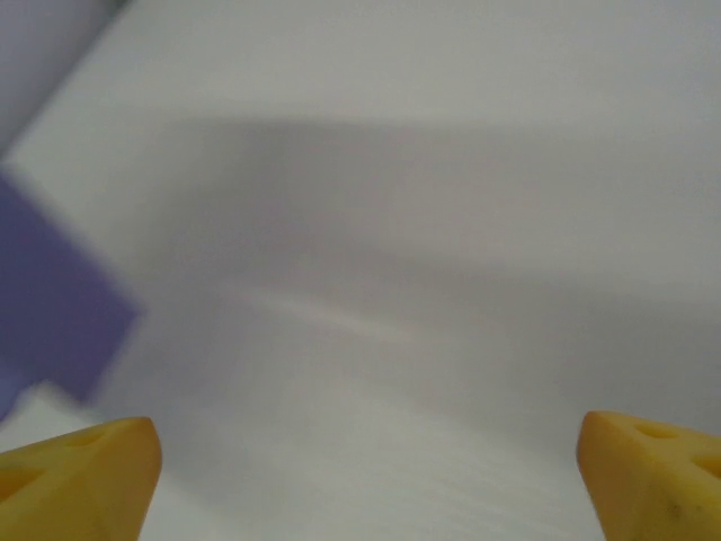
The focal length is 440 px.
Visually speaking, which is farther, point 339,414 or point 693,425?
point 339,414

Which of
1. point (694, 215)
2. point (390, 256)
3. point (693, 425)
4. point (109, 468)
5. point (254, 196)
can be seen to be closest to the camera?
point (109, 468)

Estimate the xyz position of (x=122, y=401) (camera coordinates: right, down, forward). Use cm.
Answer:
(-17.3, 9.5, 31.3)

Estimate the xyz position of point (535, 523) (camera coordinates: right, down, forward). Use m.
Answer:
(0.076, 0.112, 0.192)

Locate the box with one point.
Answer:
[51, 293]

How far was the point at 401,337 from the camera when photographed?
25.7 centimetres

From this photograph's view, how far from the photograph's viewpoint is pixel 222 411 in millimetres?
278

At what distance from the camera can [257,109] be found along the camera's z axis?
0.423 m

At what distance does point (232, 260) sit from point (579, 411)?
253mm

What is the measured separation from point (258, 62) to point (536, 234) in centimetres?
35.8

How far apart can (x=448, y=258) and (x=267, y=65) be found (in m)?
0.314

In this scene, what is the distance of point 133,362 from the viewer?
0.327 metres

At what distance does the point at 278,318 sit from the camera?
0.297 meters

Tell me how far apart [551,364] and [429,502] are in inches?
3.55

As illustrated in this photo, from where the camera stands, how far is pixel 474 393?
0.227 meters

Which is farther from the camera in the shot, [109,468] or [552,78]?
[552,78]

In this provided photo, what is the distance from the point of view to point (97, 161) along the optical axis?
1.617 feet

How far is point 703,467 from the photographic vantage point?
7.0 cm
